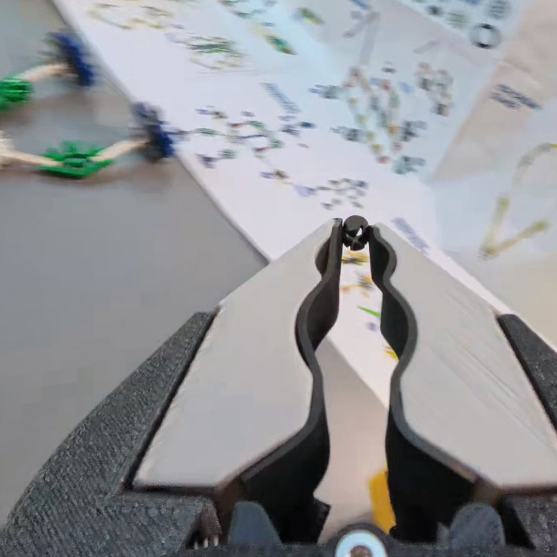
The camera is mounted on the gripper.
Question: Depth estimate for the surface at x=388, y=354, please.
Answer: Close to 27.9 centimetres.

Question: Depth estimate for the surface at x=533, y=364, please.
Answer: Close to 7.6 centimetres.

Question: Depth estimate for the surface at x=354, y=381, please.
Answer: Close to 26.1 centimetres.

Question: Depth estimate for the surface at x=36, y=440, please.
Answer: Close to 20.7 centimetres.

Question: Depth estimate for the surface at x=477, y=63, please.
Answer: Close to 31.2 centimetres.

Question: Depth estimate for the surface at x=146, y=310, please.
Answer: Close to 25.5 centimetres.

